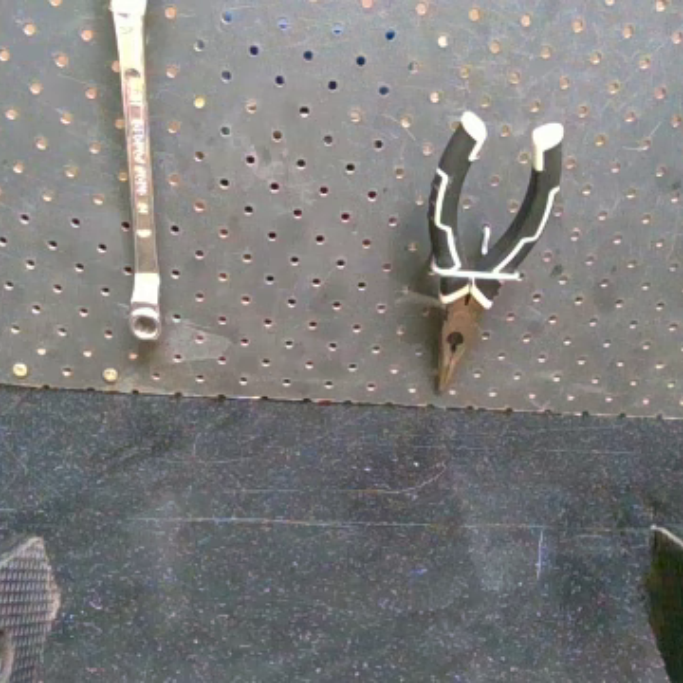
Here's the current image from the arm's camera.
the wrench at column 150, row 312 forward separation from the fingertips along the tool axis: 0.232 m.
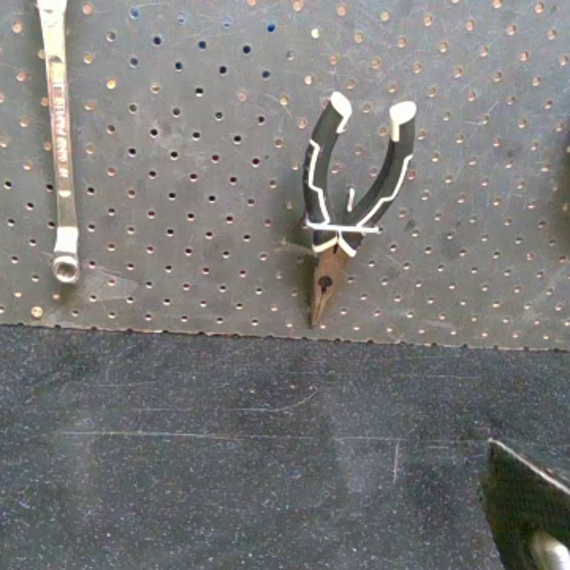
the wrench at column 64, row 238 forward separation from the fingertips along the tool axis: 0.234 m.
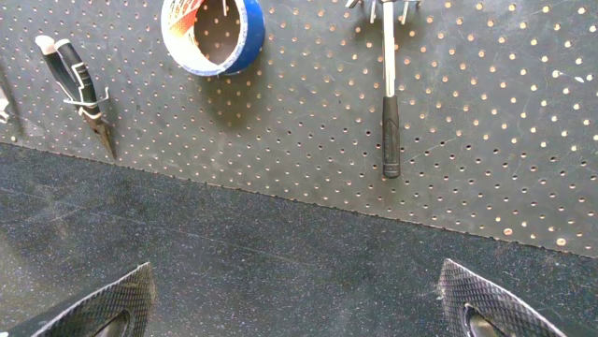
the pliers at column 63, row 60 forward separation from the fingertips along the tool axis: 0.305 m.
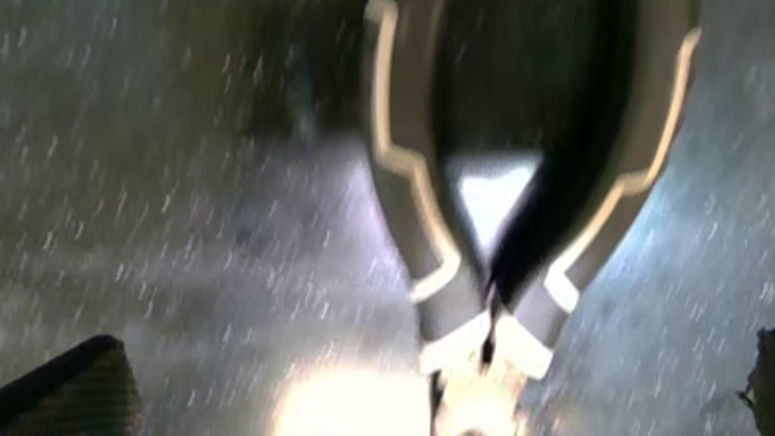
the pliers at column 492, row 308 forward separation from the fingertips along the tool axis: 0.033 m.
